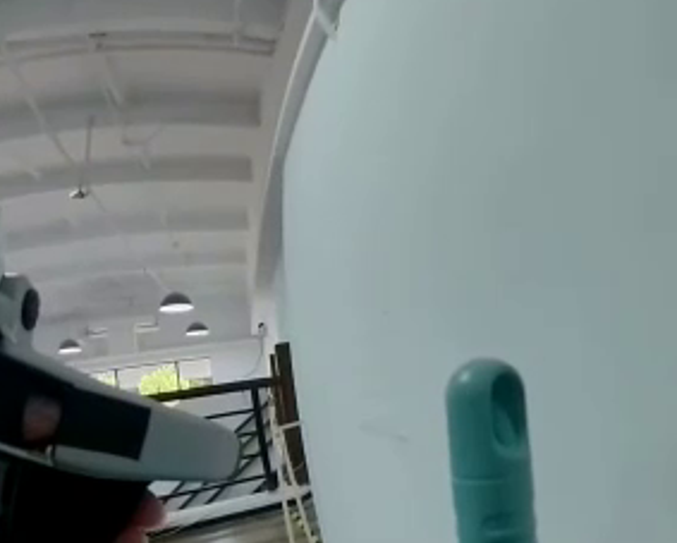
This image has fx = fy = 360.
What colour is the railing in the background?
Black or very dark

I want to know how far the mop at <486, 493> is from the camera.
8 centimeters

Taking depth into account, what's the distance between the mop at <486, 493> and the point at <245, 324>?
683 centimeters

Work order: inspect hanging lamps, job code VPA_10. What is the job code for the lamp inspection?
The job code is VPA_10.

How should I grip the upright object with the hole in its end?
Close the gripper gently around its rounded shaft, just below the hole, and keep it upright.

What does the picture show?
A close view of a teal rounded handle with a hole in its end against a pale surface, with part of a gripper at the left and a room with hanging lamps and a dark railing behind.

